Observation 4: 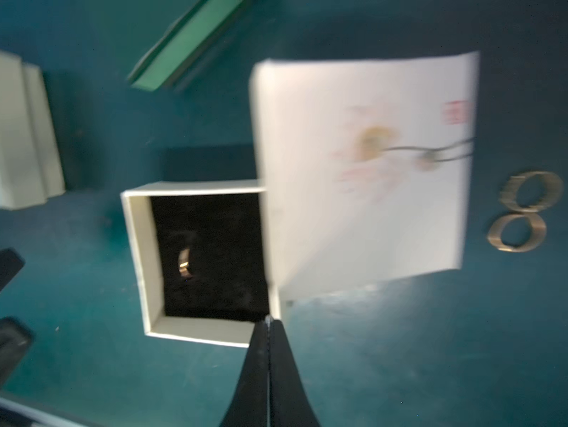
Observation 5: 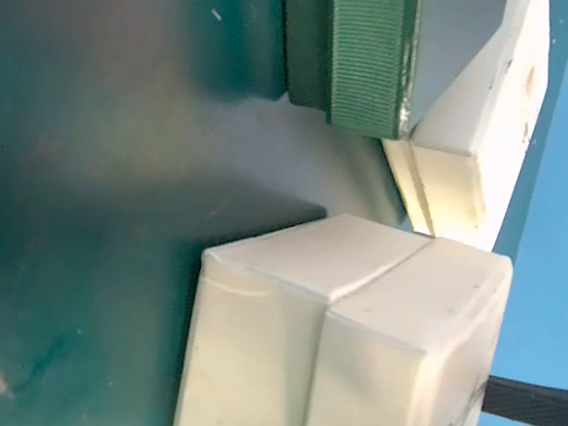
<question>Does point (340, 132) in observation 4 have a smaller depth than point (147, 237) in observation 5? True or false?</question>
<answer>True.</answer>
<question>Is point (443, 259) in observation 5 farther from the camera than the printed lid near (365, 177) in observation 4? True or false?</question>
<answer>True.</answer>
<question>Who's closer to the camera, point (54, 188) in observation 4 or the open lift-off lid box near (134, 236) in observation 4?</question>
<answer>The open lift-off lid box near (134, 236) in observation 4.</answer>
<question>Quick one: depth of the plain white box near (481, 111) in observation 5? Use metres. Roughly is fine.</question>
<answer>0.20 m.</answer>
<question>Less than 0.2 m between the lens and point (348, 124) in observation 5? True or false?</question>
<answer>True.</answer>
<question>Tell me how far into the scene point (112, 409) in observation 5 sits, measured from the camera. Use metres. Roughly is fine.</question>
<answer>0.13 m.</answer>
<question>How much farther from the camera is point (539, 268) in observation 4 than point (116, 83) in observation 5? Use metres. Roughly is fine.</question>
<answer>0.04 m.</answer>
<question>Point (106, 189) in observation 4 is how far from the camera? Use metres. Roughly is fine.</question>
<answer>0.16 m.</answer>
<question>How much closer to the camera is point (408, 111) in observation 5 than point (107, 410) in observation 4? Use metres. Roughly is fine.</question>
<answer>0.07 m.</answer>
